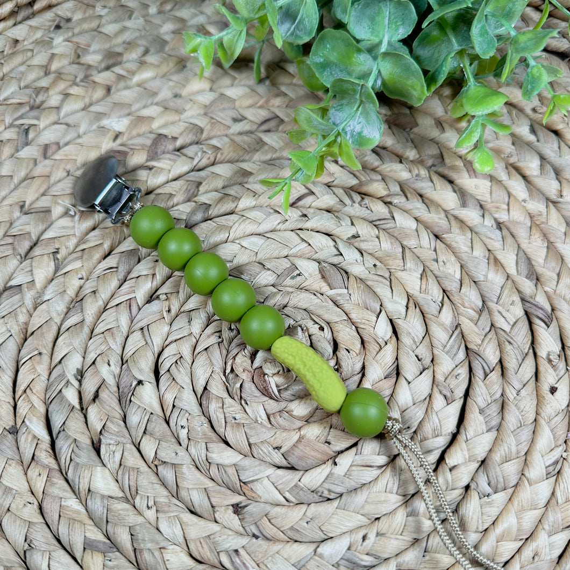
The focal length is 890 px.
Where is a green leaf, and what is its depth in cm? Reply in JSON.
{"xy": [358, 118], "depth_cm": 28.5}
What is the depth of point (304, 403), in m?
0.301
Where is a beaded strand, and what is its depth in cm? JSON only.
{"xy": [255, 319], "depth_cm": 29.1}
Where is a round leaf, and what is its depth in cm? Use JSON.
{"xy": [340, 58], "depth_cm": 28.4}
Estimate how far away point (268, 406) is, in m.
0.300
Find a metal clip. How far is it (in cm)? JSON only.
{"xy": [106, 190], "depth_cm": 31.1}
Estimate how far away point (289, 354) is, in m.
0.288
